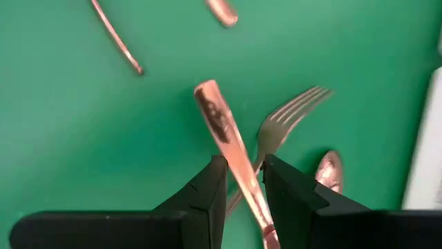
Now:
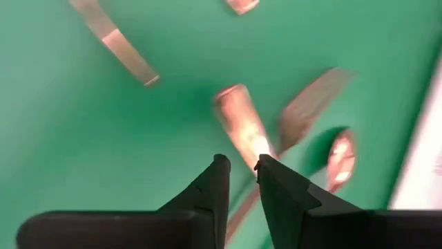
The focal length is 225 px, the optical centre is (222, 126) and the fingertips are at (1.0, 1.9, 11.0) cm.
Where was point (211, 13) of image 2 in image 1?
[201, 22]
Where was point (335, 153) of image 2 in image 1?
[320, 178]
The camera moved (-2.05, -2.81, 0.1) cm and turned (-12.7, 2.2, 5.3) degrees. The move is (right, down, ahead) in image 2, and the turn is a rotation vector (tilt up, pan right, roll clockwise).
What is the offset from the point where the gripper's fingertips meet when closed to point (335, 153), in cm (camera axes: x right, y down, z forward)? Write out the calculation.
Match in image 1: (320, 178)
Lens distortion: small
Without the rotation = (320, 178) rotated by (12.7, -2.2, -5.3) degrees = (310, 118)
Disparity in y = 118 - 153 = -35 px
Pixels from centre = 118 - 126 = -8 px
Depth = (focal length * move down - pixels from centre * move ahead) / disparity = (225 * (-2.81) - (-8) * 0.1) / (-35) = (-632.25 - (-0.8)) / (-35) = -631.45 / (-35) = 18.0 cm
Right of the camera = (x - centre x) * depth / focal length = (335 - 222) * 18.0 / 225 = 9.0 cm
Down from the camera = (y - centre y) * depth / focal length = (153 - 126) * 18.0 / 225 = 2.2 cm
From the fingertips = (right, down, depth) - fingertips = (9.0, 2.2, 18.0) - (1.0, 1.9, 11.0) = (8.0, 0.3, 7.0) cm
Between the fingers? no
